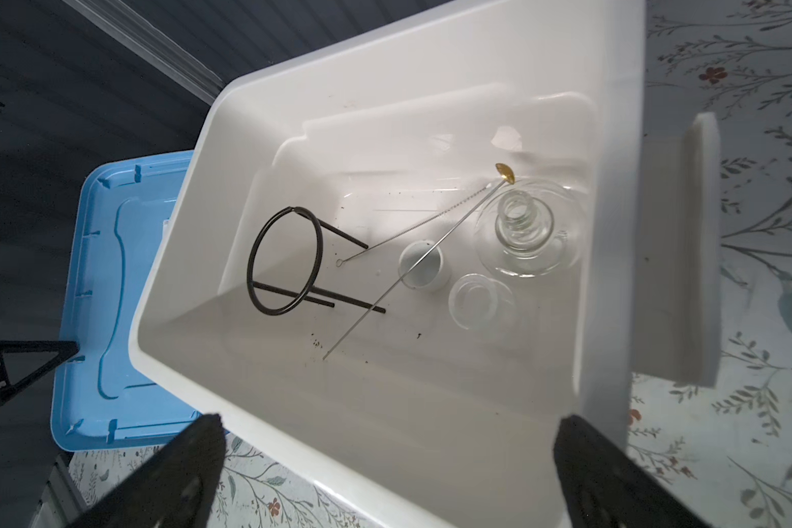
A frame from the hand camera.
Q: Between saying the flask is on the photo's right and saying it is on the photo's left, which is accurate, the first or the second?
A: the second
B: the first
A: B
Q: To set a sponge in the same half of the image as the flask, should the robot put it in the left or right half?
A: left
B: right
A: B
